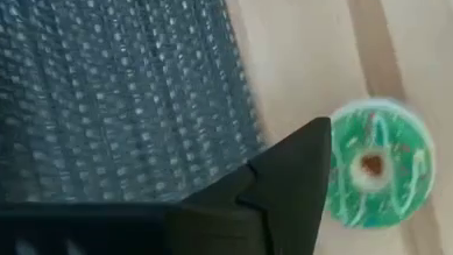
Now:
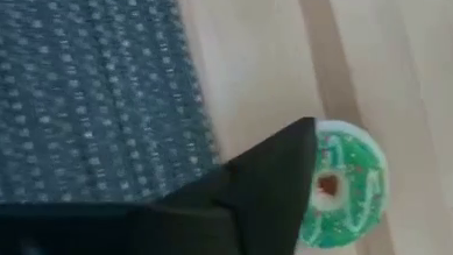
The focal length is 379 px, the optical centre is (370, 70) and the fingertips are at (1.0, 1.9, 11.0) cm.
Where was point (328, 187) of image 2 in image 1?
[373, 166]
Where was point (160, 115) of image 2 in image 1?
[205, 93]
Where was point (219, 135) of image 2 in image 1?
[263, 113]
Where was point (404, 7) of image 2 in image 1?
out of view
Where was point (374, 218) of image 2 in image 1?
[419, 199]
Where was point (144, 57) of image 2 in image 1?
[189, 35]
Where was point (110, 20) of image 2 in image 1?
out of view
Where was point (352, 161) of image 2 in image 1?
[397, 140]
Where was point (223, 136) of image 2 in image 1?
[266, 115]
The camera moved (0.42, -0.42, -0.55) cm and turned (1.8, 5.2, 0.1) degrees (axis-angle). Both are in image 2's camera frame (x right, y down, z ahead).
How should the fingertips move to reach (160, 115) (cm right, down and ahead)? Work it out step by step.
Match in image 1: (205, 93)
Lens distortion: small
Corrected for the turn = (205, 93) rotated by (-1.8, -5.2, -0.1) degrees = (162, 107)
Parallax in y = 107 - 115 = -8 px, too small to triangulate
Depth by eye ~ 15.2 cm
Right of the camera = (x - centre x) * depth / focal length = (160 - 370) * 15.2 / 379 = -8.4 cm
Down from the camera = (y - centre y) * depth / focal length = (115 - 70) * 15.2 / 379 = 1.8 cm
From the fingertips = (right, down, depth) - fingertips = (-8.4, 1.8, 15.2) - (1.0, 1.9, 11.0) = (-9.4, -0.1, 4.2) cm
If I closed now, would that point be between the fingertips? no
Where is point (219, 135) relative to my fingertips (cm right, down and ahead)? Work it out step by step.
Match in image 1: (263, 113)
Lens distortion: small
Corrected for the turn = (263, 113) rotated by (-1.8, -5.2, -0.1) degrees = (224, 127)
Parallax in y = 127 - 135 = -8 px, too small to triangulate
Depth by eye ~ 15.5 cm
Right of the camera = (x - centre x) * depth / focal length = (219 - 370) * 15.5 / 379 = -6.2 cm
Down from the camera = (y - centre y) * depth / focal length = (135 - 70) * 15.5 / 379 = 2.7 cm
From the fingertips = (right, down, depth) - fingertips = (-6.2, 2.7, 15.5) - (1.0, 1.9, 11.0) = (-7.2, 0.8, 4.5) cm
If I closed now, would that point be between the fingertips? no
